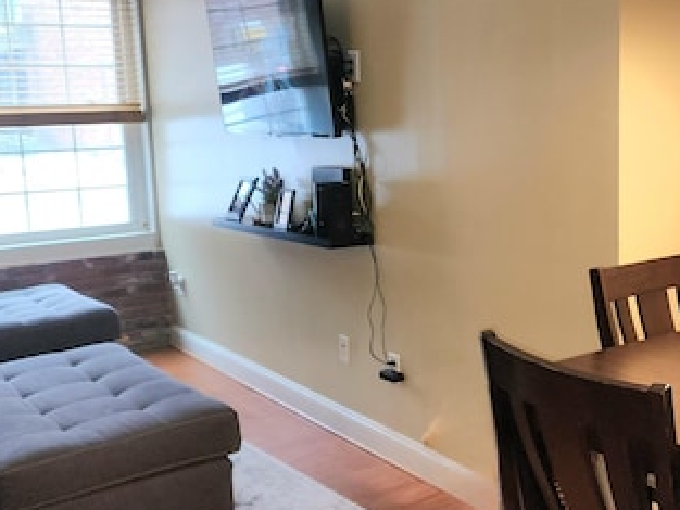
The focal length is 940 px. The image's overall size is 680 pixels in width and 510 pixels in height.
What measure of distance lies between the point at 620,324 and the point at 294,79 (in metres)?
1.90

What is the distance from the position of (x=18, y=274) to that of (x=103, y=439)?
2.67 m

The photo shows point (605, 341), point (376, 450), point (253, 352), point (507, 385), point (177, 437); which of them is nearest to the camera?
point (507, 385)

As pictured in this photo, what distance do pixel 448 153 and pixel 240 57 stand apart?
4.35ft

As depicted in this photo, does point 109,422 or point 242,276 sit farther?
point 242,276

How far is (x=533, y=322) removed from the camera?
9.58ft

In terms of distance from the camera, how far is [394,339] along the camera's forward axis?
360 centimetres

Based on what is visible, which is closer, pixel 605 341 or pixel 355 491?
pixel 605 341

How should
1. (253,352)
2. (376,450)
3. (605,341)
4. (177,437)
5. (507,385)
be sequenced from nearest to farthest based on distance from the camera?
(507,385), (605,341), (177,437), (376,450), (253,352)

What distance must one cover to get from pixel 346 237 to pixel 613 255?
1.26 metres

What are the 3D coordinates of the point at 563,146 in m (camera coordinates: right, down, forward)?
(0.66, -0.32, 2.70)

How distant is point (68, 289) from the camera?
16.7ft

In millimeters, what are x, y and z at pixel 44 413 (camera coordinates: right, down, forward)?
(-946, 513, 3235)

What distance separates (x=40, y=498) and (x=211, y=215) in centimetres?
224

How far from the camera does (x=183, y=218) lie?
17.5ft

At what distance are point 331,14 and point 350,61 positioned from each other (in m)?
0.22

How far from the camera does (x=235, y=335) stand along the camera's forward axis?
4915 mm

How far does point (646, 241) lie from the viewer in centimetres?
260

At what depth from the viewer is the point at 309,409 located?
4.22 m

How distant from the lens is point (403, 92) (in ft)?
11.0

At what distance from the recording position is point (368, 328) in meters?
3.76

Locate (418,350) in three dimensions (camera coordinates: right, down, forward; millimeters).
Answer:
(292, 353, 3472)
